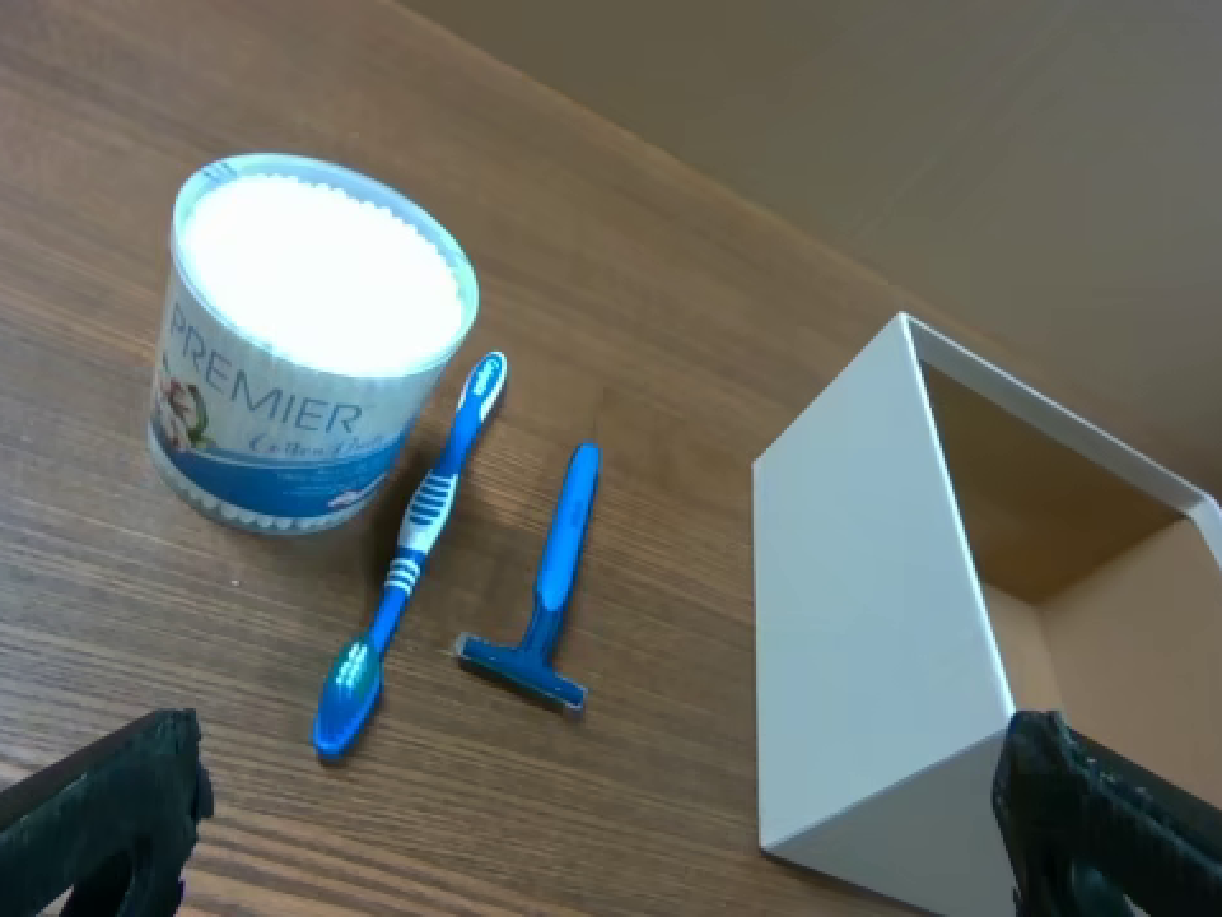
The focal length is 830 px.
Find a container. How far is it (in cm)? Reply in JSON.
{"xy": [273, 431], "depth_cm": 21.7}
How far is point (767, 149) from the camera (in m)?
0.58
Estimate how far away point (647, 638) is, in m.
0.30
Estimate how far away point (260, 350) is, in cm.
19.7
